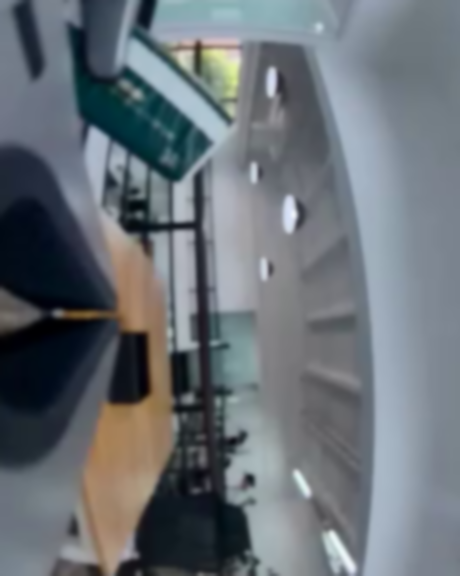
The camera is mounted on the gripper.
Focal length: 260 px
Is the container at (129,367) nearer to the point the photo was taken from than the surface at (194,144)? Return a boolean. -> false
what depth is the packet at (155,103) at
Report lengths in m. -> 0.19
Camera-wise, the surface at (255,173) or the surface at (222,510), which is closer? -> surface at (222,510)
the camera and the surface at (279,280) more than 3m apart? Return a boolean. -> true
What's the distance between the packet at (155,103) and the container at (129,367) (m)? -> 0.63
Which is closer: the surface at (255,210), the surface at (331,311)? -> surface at (331,311)
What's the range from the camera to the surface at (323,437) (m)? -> 5.16
